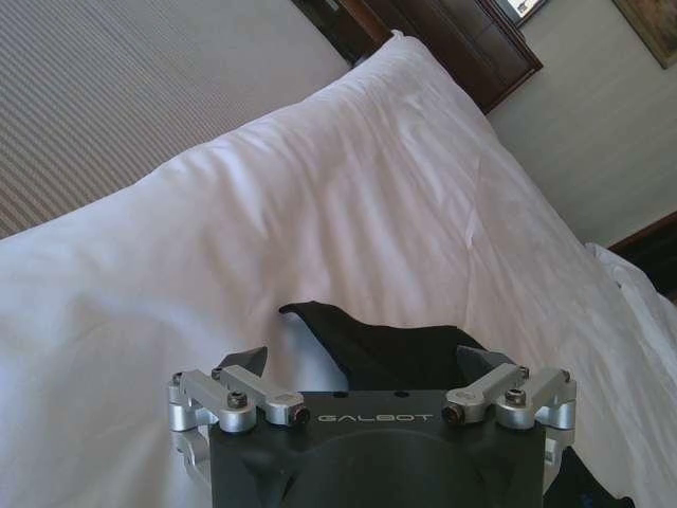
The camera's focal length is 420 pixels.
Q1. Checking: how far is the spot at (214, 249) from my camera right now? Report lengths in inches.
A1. 10.7 inches.

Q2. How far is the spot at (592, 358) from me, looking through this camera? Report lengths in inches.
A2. 27.9 inches.

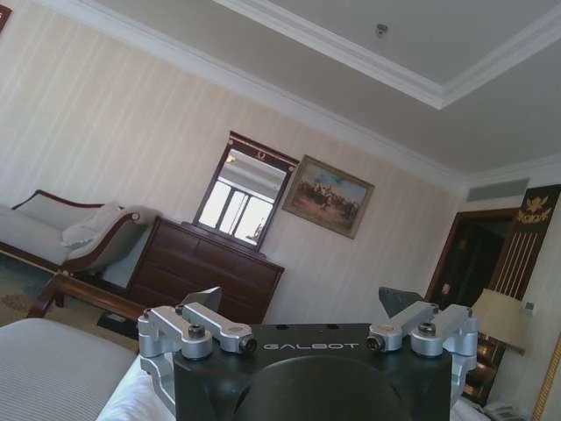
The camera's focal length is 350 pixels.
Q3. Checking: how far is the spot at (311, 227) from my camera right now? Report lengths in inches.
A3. 138.2 inches.

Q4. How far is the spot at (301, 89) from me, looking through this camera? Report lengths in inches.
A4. 129.0 inches.

